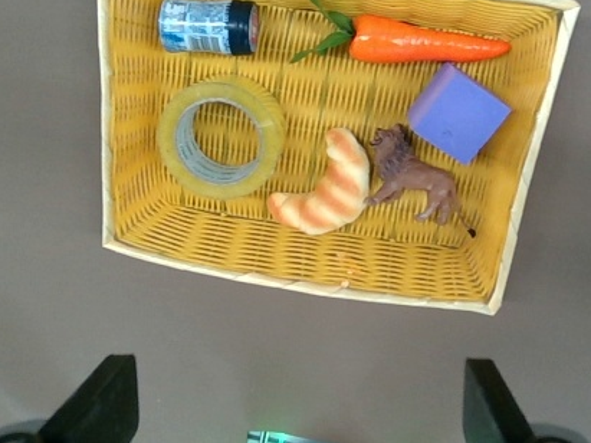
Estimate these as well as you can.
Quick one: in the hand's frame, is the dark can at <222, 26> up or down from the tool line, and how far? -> 144 millimeters up
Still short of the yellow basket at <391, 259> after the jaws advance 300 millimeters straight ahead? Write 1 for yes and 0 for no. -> 1
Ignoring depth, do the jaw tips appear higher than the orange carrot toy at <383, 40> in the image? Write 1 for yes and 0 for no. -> 0
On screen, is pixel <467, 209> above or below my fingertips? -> above
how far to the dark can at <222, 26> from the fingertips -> 369 millimeters
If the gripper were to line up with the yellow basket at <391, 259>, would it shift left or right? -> right
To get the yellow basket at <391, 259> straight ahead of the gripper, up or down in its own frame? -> down
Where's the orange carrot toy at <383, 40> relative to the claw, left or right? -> right
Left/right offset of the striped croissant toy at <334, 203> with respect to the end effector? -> 6 millimeters to the right
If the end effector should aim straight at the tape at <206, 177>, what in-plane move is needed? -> 114 millimeters to the left, then 10 millimeters up
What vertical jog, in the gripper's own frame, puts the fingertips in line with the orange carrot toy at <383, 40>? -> 133 millimeters up
